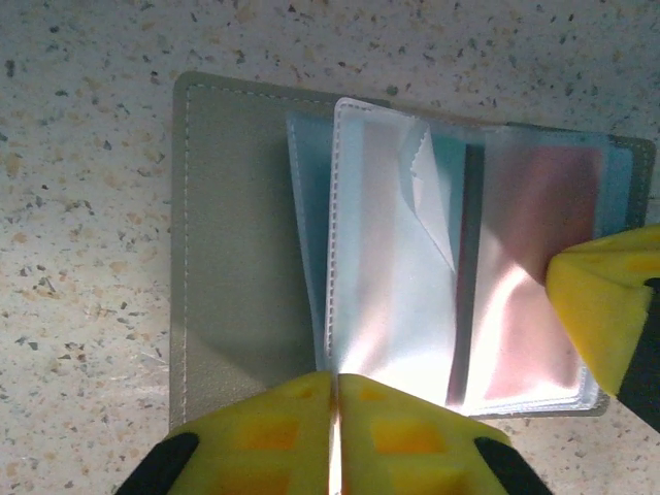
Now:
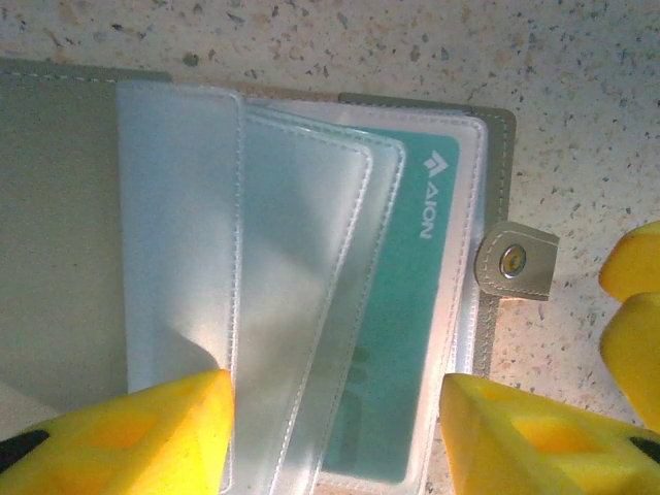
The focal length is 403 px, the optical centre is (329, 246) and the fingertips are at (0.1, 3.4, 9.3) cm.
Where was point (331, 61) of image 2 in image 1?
[500, 94]
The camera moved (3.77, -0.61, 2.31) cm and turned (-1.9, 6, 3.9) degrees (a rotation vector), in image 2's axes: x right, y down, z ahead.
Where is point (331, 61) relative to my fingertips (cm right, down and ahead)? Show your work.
In image 1: (500, 94)
Lens distortion: small
Without the rotation = (500, 94) rotated by (1.9, -6, -3.9) degrees = (443, 75)
Parallax in x = 443 - 331 = 112 px
Pixels from centre = 443 - 329 = 114 px
Depth = (focal length * move right - pixels from centre * move ahead) / parallax = (403 * 3.77 - 114 * 2.31) / 112 = (1519.31 - 263.34) / 112 = 1255.97 / 112 = 11.2 cm
Right of the camera = (x - centre x) * depth / focal length = (331 - 329) * 11.2 / 403 = 0.1 cm
Down from the camera = (y - centre y) * depth / focal length = (61 - 246) * 11.2 / 403 = -5.1 cm
From the fingertips = (right, down, depth) - fingertips = (0.1, -5.1, 11.2) - (0.1, 3.4, 9.3) = (0.0, -8.5, 1.9) cm
Would the fingertips close on that exact spot? no
